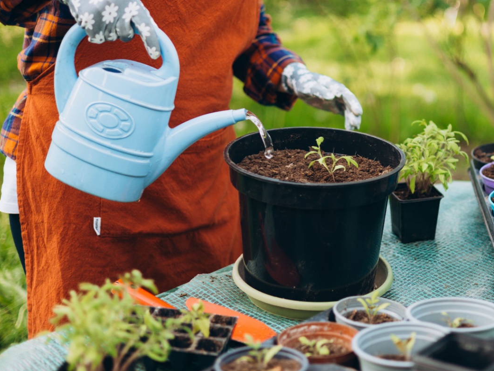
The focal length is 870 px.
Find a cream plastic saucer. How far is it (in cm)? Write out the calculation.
Location: (305, 306)
Opposite edges: (249, 300), (392, 283)
Apparent size = √((392 - 249)² + (300 - 283)²) = 144 px
Physical size ≈ 19.1 cm
Depth = focal length · physical size / apparent size = 870 · 19.1 / 144 = 115.4 cm
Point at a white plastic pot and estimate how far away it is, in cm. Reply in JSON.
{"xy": [463, 310], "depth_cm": 102.7}
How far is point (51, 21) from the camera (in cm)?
123.9
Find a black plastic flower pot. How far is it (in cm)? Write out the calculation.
Location: (313, 217)
Opposite edges: (292, 298), (335, 128)
Apparent size = √((335 - 292)² + (298 - 128)²) = 175 px
Physical size ≈ 22.8 cm
Depth = focal length · physical size / apparent size = 870 · 22.8 / 175 = 113.3 cm
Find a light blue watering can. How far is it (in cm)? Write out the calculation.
Location: (120, 122)
Opposite edges: (52, 138), (246, 111)
Apparent size = √((246 - 52)² + (138 - 111)²) = 196 px
Physical size ≈ 24.3 cm
Depth = focal length · physical size / apparent size = 870 · 24.3 / 196 = 107.9 cm
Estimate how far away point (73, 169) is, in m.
1.073
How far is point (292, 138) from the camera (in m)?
1.330
